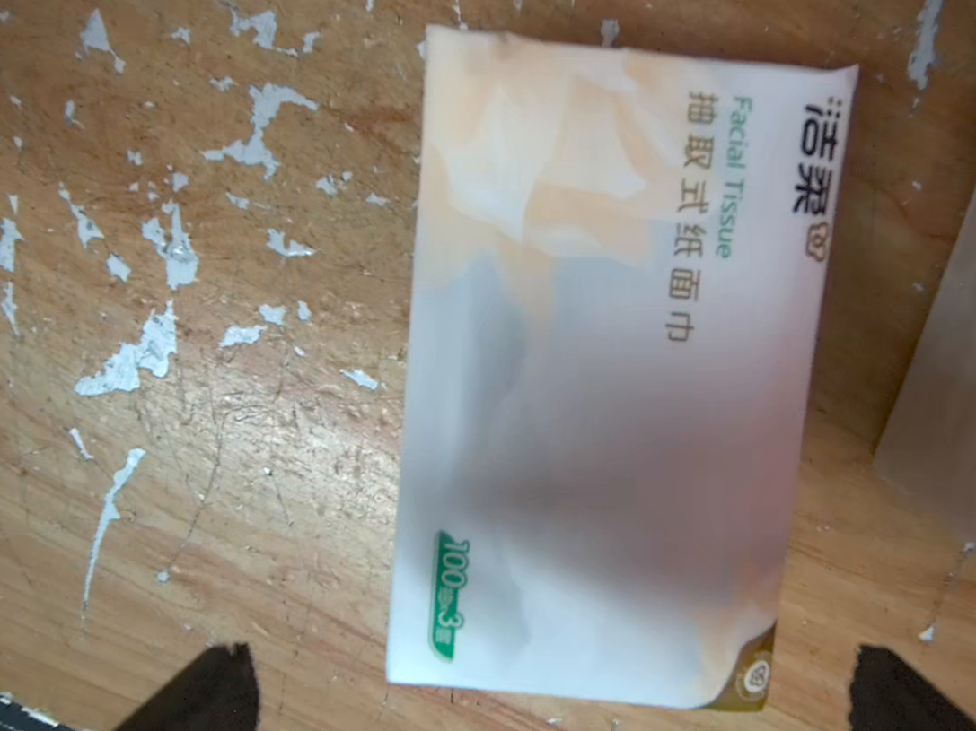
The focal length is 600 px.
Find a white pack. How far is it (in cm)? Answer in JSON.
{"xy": [628, 200], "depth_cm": 12.5}
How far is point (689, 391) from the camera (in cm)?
13.2
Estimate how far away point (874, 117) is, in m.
0.176
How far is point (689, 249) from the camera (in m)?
0.127
